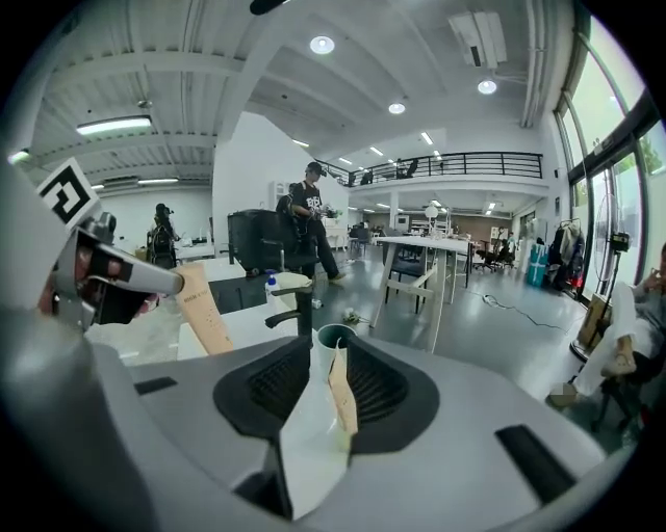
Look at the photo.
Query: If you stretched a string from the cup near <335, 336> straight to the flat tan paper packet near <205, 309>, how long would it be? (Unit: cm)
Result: 25 centimetres.
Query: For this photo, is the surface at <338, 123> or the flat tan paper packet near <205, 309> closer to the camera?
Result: The flat tan paper packet near <205, 309>.
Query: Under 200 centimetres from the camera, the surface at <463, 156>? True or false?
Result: False.
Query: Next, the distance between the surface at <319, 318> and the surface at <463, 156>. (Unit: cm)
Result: 650 centimetres.
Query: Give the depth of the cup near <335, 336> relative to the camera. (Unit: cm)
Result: 32 centimetres.
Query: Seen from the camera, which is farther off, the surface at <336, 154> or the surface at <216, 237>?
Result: The surface at <336, 154>.
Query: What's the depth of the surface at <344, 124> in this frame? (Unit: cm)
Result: 529 centimetres.
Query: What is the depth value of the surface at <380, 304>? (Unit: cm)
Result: 116 centimetres.
